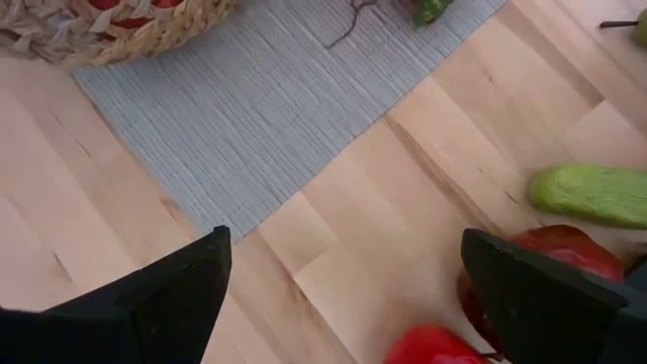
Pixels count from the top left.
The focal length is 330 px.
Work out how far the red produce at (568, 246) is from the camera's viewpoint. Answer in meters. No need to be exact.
0.19 meters
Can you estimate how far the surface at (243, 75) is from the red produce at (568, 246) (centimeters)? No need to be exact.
25 centimeters
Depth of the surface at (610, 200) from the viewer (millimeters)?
210 millimeters
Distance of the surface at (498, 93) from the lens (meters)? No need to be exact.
0.26 meters
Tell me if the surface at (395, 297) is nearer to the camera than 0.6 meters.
Yes
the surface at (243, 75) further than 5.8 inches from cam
Yes
